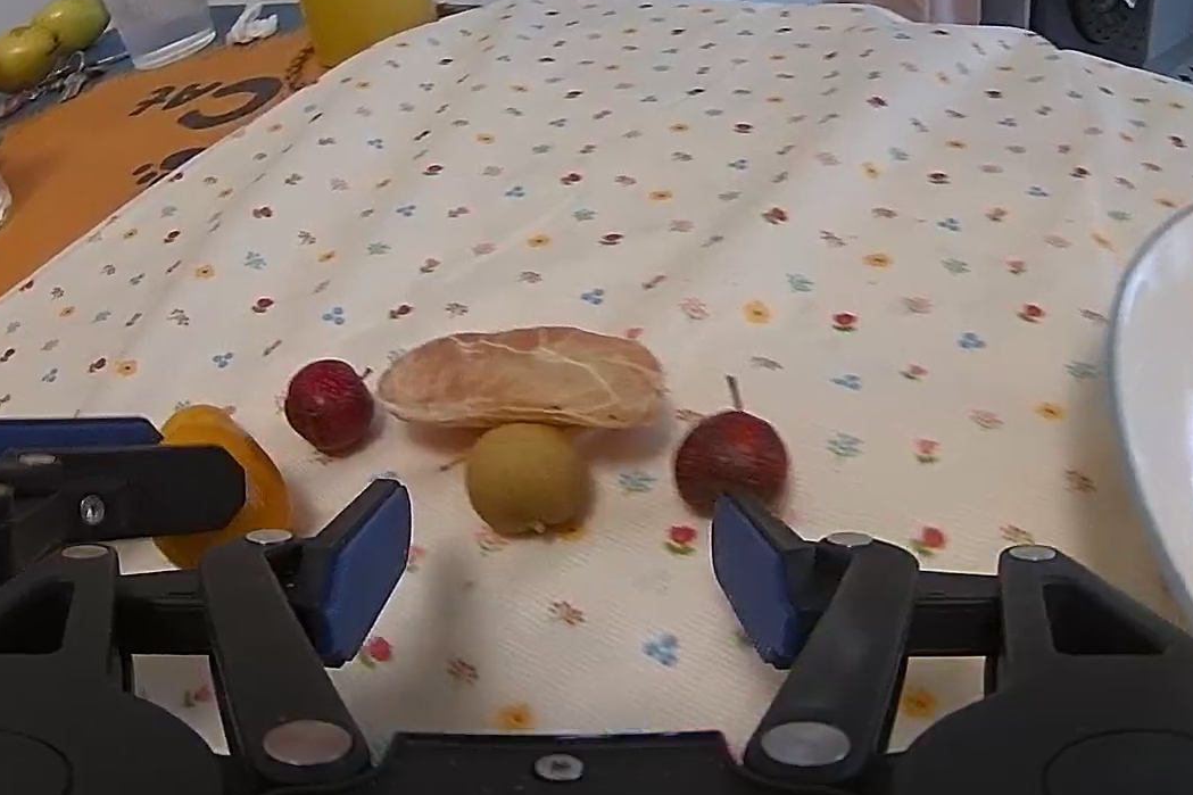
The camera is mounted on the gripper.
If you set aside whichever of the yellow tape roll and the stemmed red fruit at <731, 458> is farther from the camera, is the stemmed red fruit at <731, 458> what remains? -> yes
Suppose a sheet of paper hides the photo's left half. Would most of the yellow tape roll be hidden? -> yes
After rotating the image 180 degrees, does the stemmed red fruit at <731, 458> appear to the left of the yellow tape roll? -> yes
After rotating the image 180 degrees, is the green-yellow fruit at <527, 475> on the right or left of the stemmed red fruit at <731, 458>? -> right
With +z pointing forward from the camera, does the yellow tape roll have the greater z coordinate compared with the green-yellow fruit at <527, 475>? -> yes
